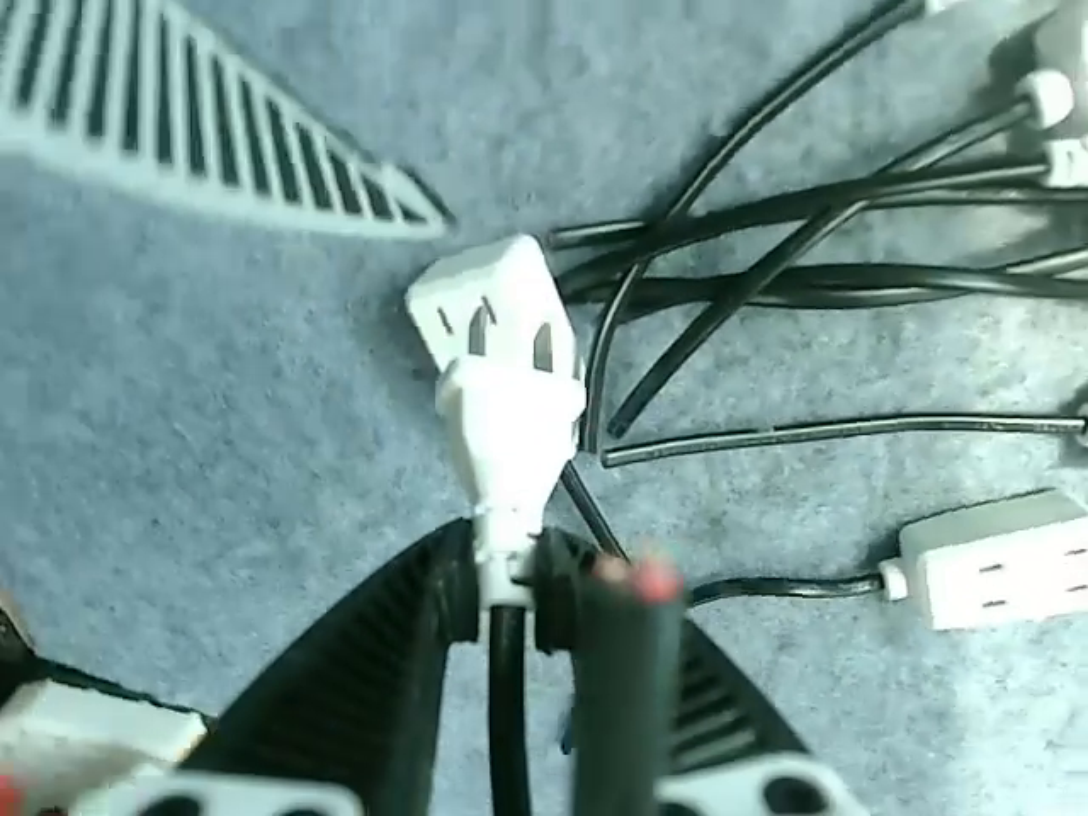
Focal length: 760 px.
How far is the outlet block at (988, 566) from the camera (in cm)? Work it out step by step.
Actual size ~ 3.3 cm
Opposite edges: (976, 506), (1001, 624)
Size in the image = sqrt((1001 - 976)**2 + (624 - 506)**2) = 121 px
Distance = focal length * actual size / size in the image = 760 * 3.3 / 121 = 20.7 cm
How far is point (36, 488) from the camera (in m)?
0.21
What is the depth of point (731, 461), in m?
0.21
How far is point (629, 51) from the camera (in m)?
0.17
